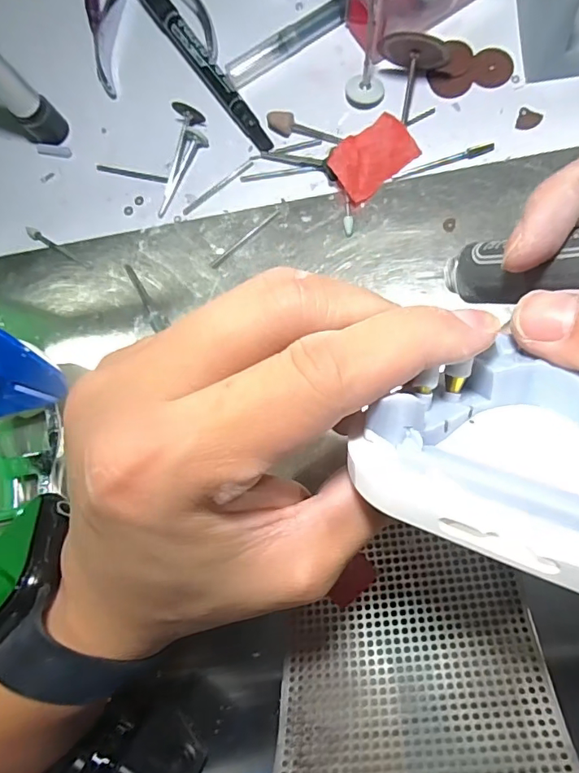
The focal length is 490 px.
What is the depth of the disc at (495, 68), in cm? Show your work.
Opposite edges: (472, 68), (514, 68)
Physical size ≈ 2.1 cm
Apparent size = 514 - 472 = 42 px
Depth = focal length · physical size / apparent size = 490 · 2.1 / 42 = 24.5 cm
